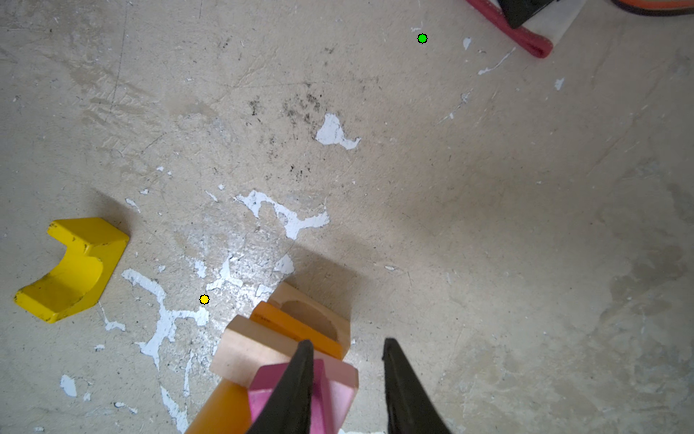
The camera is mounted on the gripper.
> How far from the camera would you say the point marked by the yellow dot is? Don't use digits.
Eighteen centimetres
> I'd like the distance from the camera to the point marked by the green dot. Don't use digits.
Seventeen centimetres
